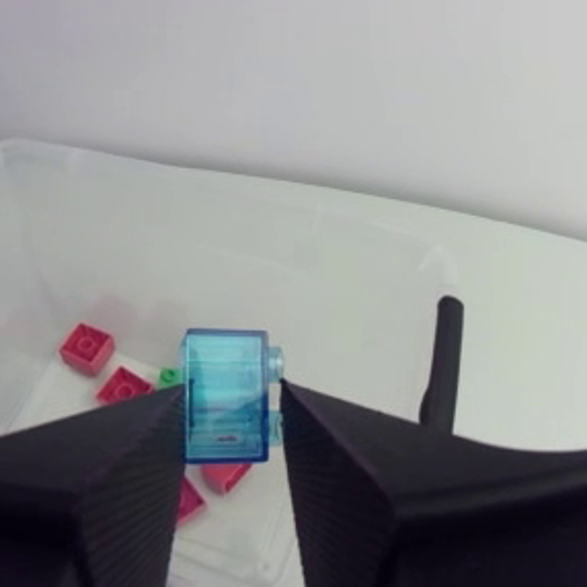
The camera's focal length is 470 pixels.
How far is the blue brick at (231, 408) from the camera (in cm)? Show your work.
Real size ~ 3.1 cm
Edges: (231, 331), (231, 460)
Apparent size = 460 - 331 = 129 px
Depth = focal length * real size / apparent size = 470 * 3.1 / 129 = 11.3 cm
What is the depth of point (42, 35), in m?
0.435
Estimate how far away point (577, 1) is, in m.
0.288
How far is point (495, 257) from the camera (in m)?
0.441
